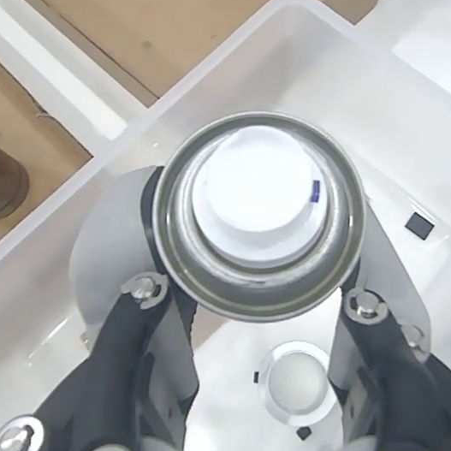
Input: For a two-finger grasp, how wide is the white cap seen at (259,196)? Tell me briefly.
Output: Measured across, the white cap seen at (259,196) comes to 29 mm.
